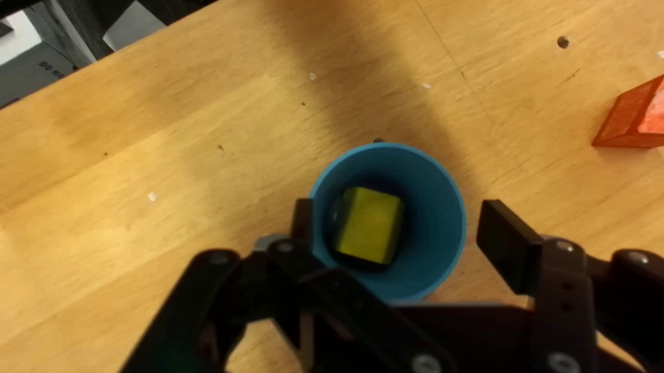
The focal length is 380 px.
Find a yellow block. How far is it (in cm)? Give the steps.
Location: (372, 209)
Edges: (360, 258), (376, 191)
Apparent size = sqrt((376 - 360)^2 + (258 - 191)^2) = 69 px
True size ≈ 4.3 cm
Distance from the camera = focal length * true size / apparent size = 380 * 4.3 / 69 = 23.7 cm
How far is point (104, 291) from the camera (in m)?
0.275
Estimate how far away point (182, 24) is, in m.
0.302
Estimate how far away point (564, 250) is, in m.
0.120
